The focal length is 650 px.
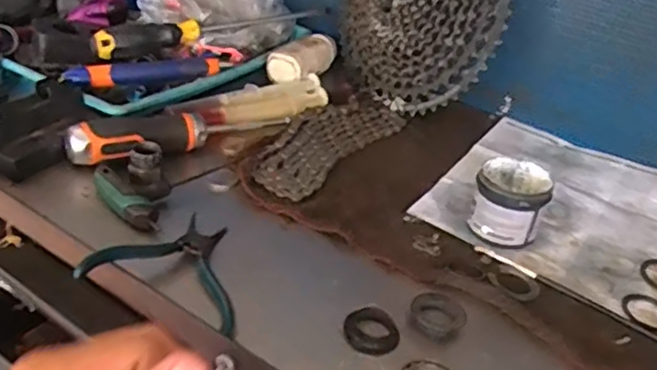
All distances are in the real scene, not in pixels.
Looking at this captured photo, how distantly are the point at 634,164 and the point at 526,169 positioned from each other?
16.8 cm

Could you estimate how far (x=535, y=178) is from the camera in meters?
0.514

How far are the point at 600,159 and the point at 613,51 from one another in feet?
0.324

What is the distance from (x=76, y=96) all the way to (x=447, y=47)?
1.094ft

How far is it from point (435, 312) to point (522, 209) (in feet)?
0.376

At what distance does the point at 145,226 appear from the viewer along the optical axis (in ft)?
1.525

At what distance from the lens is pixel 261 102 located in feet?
2.077

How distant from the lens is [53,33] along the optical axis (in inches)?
25.35

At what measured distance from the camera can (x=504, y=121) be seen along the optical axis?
671 mm

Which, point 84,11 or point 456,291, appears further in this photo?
point 84,11

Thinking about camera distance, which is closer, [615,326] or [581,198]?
[615,326]

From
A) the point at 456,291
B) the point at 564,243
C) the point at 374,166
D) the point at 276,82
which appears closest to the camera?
the point at 456,291

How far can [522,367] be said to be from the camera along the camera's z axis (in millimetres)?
408

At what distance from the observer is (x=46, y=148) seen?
508mm

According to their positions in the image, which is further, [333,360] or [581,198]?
[581,198]

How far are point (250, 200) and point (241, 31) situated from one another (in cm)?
24.4

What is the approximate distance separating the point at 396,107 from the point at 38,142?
1.108 ft

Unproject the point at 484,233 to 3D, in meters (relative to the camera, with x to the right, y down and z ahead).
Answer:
(0.117, 0.037, 0.502)

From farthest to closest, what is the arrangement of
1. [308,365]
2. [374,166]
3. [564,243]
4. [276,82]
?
[276,82] > [374,166] > [564,243] > [308,365]

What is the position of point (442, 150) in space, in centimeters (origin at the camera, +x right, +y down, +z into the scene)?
(10.5, -3.2, 61.3)

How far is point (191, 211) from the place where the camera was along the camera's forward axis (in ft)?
1.614

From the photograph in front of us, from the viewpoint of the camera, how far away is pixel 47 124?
0.530 metres

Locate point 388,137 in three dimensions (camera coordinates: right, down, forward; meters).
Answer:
(0.057, -0.045, 0.627)
